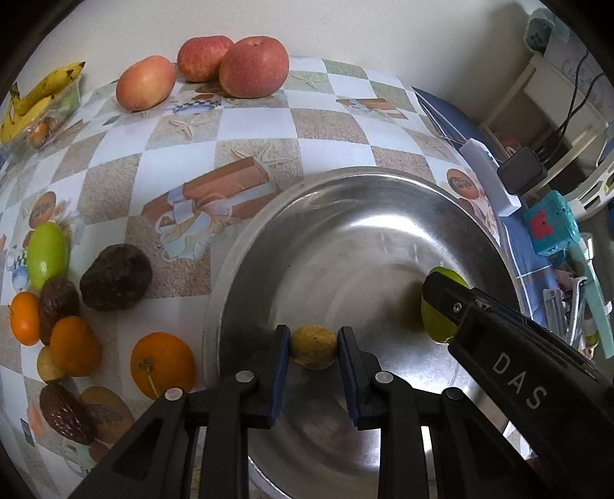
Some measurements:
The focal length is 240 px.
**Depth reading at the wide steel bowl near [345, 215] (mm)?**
Approximately 155 millimetres

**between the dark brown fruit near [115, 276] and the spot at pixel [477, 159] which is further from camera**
The spot at pixel [477, 159]

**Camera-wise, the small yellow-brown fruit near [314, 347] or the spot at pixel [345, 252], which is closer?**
The small yellow-brown fruit near [314, 347]

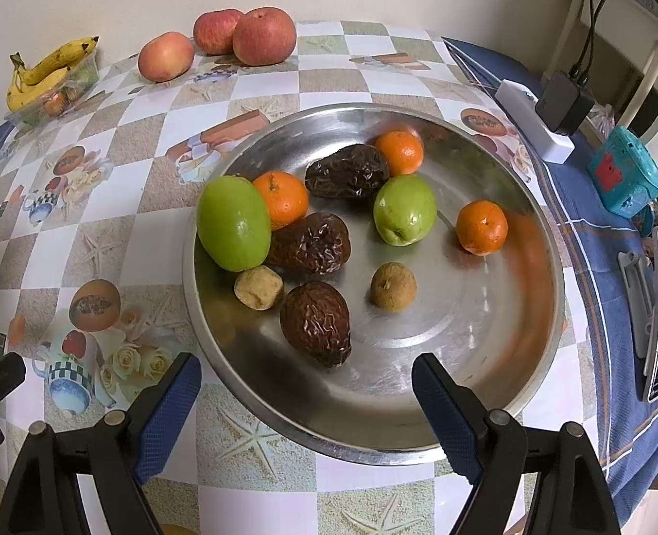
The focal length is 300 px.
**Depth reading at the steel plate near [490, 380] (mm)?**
Approximately 147 millimetres

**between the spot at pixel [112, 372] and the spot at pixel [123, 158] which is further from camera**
The spot at pixel [123, 158]

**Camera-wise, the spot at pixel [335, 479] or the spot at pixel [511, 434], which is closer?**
The spot at pixel [511, 434]

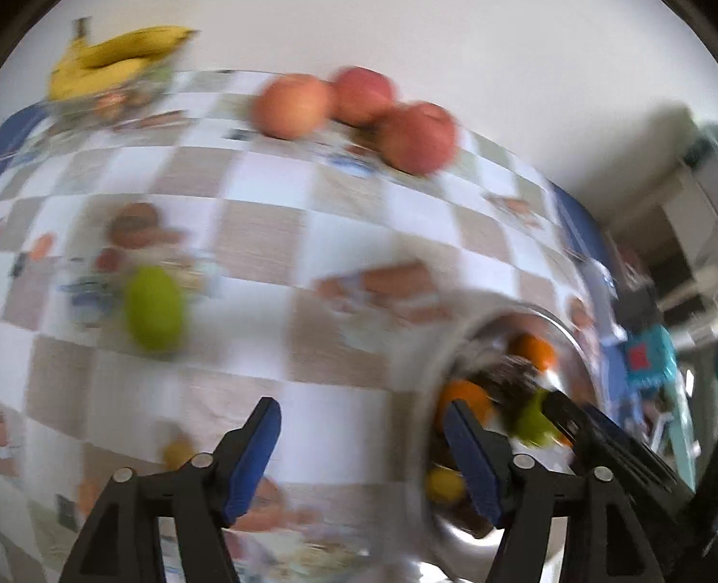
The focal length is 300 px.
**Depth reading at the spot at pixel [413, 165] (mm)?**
Approximately 261 millimetres

